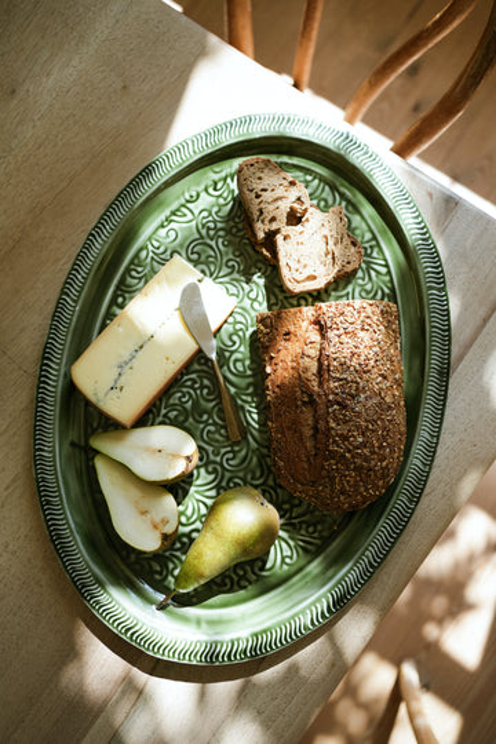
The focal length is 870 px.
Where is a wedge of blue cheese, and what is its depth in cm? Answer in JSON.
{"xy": [146, 345], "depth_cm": 67.8}
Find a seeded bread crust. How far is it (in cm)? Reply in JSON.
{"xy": [334, 400], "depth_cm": 63.6}
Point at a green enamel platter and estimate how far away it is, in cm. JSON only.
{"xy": [192, 400], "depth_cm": 68.8}
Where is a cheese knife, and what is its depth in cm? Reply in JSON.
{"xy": [210, 350], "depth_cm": 68.0}
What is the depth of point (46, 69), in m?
0.684
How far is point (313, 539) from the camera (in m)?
0.676
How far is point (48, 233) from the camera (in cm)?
68.3
